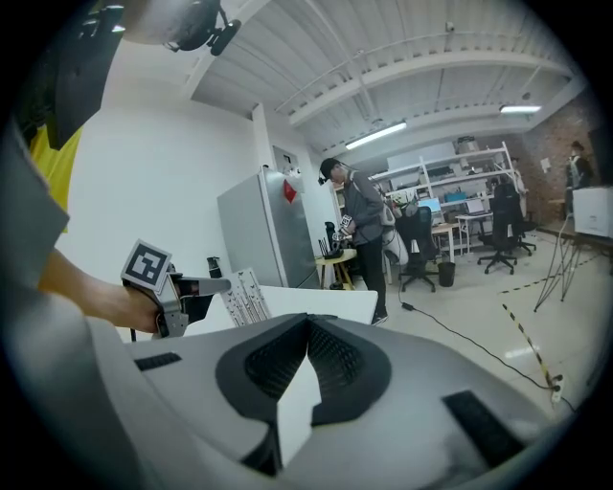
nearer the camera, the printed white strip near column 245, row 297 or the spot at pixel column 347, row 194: the printed white strip near column 245, row 297
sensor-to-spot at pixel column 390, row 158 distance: 3.35 m
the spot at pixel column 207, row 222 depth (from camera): 1.13 m
